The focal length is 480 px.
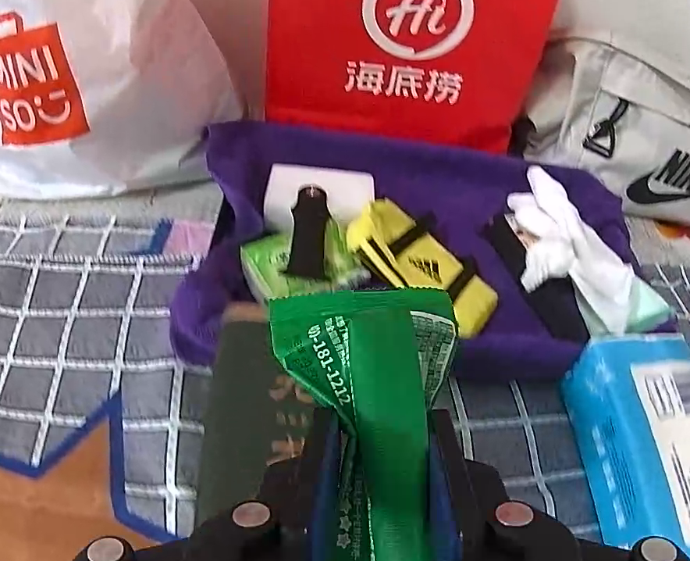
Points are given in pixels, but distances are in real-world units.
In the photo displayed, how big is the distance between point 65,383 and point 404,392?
0.241 meters

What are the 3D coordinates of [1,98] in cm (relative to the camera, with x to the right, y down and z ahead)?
(-25.1, -13.3, 26.4)

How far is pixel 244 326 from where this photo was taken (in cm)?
23.4

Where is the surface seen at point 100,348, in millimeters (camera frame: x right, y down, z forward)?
(-158, 42, 279)

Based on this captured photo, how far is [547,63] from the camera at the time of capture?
1.354 ft

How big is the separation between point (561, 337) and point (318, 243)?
0.178 m

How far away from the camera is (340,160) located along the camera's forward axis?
1.319 ft

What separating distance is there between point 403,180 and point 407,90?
0.262 ft

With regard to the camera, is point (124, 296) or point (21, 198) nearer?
point (124, 296)

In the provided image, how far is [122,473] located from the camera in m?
0.229

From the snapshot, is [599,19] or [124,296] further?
[599,19]

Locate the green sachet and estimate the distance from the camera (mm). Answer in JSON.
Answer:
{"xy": [380, 462], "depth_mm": 107}

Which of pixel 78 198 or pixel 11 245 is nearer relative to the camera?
pixel 11 245

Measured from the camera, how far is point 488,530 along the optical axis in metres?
0.073

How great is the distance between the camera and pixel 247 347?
0.743 feet

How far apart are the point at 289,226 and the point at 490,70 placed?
212 millimetres

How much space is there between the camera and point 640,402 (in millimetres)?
231

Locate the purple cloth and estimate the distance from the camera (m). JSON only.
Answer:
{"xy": [442, 181], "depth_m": 0.416}

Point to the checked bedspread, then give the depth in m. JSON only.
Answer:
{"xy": [37, 322], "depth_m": 0.283}

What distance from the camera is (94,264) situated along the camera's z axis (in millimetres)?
320
